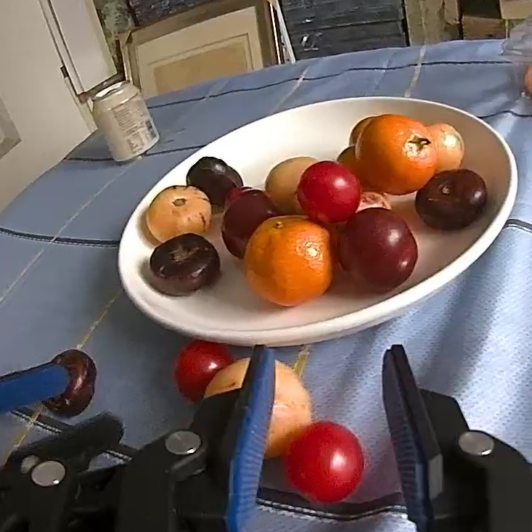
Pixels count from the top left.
Which direction should the red tomato @ 326,457 be pushed, away from the camera or toward the camera, so it ends up the same distance from the lens as the red round fruit @ 330,189?
Answer:
away from the camera
Is the claim 'the red tomato @ 326,457 is nearer the camera than the red round fruit @ 330,189' true?
Answer:
yes
